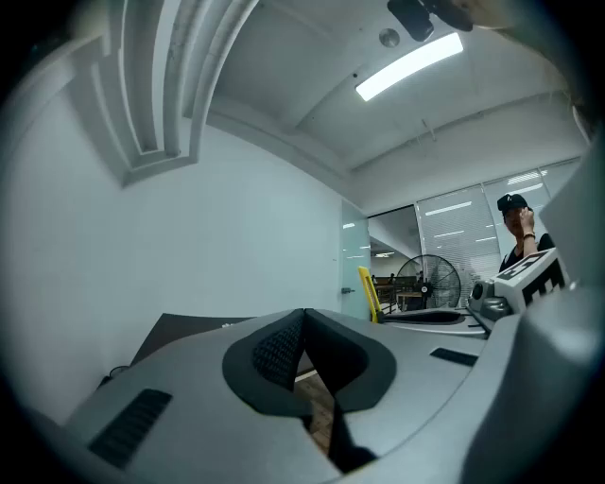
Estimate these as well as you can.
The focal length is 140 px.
**Question:** What is the depth value of the spot at (x=398, y=146)? A rough figure will do.
**Answer:** about 2.7 m

**Question:** What is the depth value of the spot at (x=225, y=143)? A rough figure will do.
**Answer:** about 1.4 m

**Question:** What is the depth value of the spot at (x=233, y=306)? A rough figure will do.
**Answer:** about 1.2 m

**Question:** What is the depth value of the spot at (x=406, y=135)? A rough figure will do.
**Answer:** about 2.3 m

